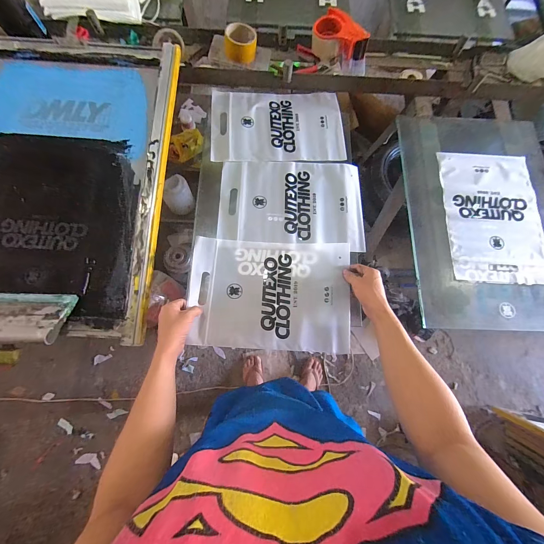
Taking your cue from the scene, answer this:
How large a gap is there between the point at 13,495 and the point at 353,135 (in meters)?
2.467

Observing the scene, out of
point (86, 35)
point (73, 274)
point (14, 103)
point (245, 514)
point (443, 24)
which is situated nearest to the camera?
point (245, 514)

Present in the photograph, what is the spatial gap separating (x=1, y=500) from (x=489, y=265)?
212.2 cm

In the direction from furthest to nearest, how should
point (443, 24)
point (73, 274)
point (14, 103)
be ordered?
point (443, 24) > point (14, 103) > point (73, 274)

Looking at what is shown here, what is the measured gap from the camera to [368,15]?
167.6cm

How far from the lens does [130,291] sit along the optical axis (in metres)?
0.567

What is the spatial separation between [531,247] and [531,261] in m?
0.041

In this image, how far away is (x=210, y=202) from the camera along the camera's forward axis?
2.155ft

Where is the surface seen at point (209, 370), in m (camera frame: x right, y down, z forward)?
(-0.330, 0.518, 1.361)

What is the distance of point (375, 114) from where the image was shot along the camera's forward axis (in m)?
1.386

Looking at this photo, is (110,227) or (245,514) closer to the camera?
(245,514)

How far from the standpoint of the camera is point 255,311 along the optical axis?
592mm

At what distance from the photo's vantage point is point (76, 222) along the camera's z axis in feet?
2.041

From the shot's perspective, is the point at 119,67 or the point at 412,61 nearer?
the point at 119,67

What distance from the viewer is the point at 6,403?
1258 millimetres

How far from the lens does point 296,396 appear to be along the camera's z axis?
54.7 cm

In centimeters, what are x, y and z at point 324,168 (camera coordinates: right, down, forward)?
(14.0, -27.5, 69.1)

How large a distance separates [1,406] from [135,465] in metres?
1.485

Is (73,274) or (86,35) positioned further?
(86,35)

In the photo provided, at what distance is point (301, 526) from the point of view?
0.212 metres

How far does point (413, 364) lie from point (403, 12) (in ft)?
3.693

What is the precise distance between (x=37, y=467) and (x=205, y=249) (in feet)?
4.769

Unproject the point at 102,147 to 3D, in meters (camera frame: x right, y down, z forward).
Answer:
(-0.418, -0.308, 0.641)
